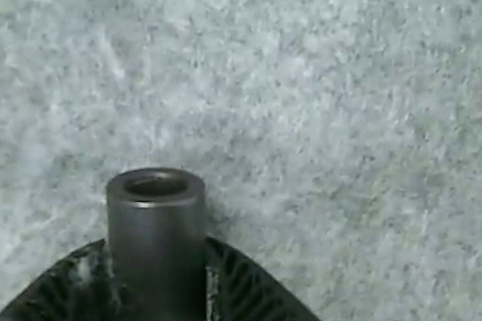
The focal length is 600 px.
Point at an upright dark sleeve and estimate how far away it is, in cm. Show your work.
Position in the image: (156, 266)
Edges: (114, 269), (205, 266)
Apparent size = √((205 − 114)² + (269 − 266)²) = 91 px
True size ≈ 1.7 cm
Depth = focal length × true size / apparent size = 600 × 1.7 / 91 = 11.2 cm
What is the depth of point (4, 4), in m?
0.115
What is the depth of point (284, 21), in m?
0.126
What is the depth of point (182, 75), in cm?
12.3
